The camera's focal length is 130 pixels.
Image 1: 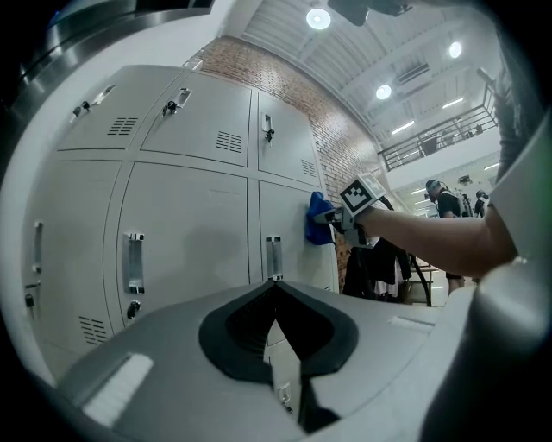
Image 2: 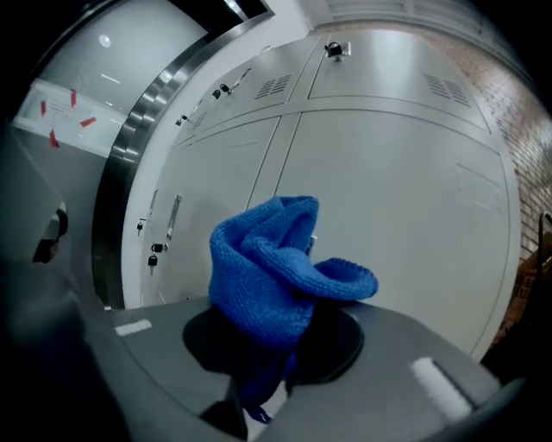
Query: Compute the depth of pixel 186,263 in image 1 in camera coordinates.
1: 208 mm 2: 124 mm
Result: 1
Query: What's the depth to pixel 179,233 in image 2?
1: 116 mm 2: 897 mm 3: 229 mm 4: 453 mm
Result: 3
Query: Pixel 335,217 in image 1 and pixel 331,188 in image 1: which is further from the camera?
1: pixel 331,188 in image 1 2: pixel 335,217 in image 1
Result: 1
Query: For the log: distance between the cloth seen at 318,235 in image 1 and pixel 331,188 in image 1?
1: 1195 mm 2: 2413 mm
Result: 1
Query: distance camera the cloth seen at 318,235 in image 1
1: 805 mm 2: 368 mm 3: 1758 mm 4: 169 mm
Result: 2
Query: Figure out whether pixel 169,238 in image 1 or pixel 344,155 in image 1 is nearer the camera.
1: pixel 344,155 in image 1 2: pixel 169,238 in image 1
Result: 2
